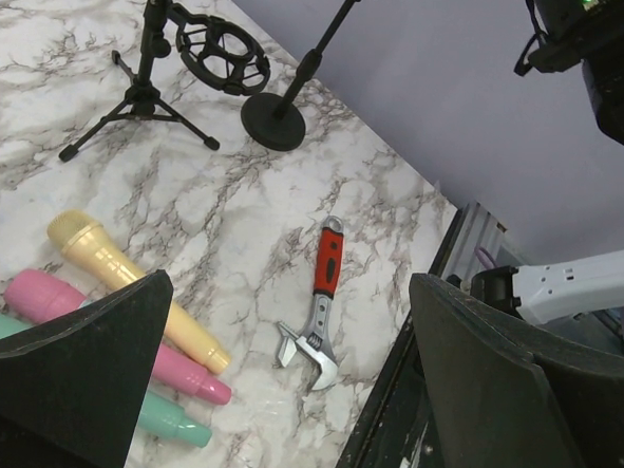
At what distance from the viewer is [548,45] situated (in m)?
0.277

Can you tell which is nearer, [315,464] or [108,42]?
[315,464]

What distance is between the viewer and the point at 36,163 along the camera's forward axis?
469mm

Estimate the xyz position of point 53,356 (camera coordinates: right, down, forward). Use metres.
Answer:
(-0.051, 0.024, 0.081)

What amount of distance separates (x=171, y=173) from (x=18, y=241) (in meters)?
0.192

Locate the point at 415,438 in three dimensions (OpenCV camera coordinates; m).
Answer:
(0.135, 0.267, 0.537)

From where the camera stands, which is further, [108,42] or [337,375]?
[108,42]

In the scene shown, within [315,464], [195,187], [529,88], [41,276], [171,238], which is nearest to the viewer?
[41,276]

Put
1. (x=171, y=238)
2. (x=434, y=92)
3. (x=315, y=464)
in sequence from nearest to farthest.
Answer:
(x=315, y=464), (x=171, y=238), (x=434, y=92)

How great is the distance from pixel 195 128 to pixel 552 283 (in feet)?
1.627

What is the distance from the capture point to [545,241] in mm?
814

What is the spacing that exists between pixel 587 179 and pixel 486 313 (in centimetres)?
74.5

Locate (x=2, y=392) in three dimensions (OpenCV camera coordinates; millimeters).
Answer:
(-51, 26, 67)

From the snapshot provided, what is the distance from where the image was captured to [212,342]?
44.3cm

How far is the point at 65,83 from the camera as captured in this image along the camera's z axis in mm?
532

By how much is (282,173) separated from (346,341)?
26.7 cm

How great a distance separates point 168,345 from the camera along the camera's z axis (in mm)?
442

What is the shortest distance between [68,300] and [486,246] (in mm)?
701

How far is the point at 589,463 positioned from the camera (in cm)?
6.1

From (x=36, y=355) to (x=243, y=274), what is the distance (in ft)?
1.485

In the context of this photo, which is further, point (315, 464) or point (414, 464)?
point (414, 464)

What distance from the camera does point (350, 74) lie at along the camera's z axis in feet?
2.602

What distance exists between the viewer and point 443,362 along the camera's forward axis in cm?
11.4
